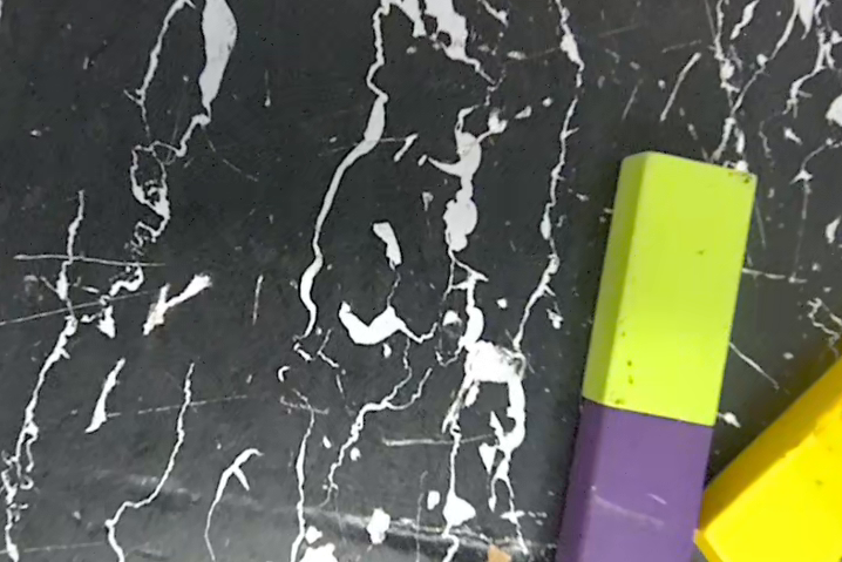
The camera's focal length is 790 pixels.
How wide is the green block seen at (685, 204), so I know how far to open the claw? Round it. 0.03 m wide.
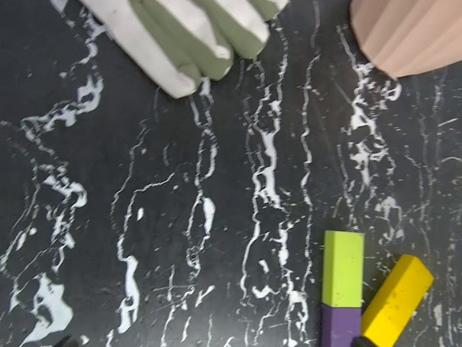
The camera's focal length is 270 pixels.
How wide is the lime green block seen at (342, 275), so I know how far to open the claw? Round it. 0.03 m wide.
